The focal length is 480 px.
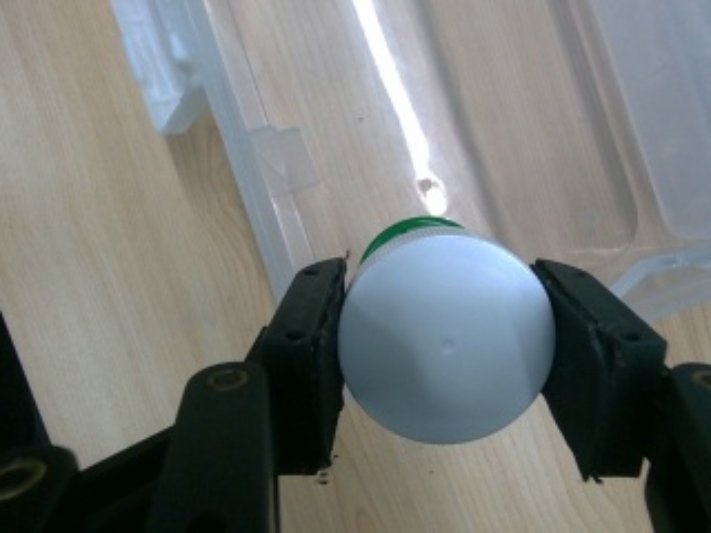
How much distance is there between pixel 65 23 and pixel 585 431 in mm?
305

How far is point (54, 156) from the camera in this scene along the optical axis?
26.1cm

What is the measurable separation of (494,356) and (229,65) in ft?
0.759

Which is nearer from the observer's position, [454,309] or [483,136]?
[454,309]

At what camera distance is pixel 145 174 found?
0.260 m

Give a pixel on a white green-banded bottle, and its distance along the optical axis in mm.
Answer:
(443,343), 83 mm

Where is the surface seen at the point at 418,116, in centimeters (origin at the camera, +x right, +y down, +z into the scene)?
(3.4, -8.0, 25.6)

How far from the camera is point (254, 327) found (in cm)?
25.7

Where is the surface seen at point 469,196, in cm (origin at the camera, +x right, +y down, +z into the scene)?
(6.2, -3.8, 25.5)

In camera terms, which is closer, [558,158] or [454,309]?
[454,309]

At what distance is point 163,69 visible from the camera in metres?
0.195

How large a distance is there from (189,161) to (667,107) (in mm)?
263

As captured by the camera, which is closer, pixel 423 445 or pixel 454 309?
pixel 454 309

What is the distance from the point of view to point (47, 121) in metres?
0.262

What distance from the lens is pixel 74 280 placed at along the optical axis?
0.260 metres

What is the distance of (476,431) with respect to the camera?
0.085 meters

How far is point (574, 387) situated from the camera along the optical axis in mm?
77

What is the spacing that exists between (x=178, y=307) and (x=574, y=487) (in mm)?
233
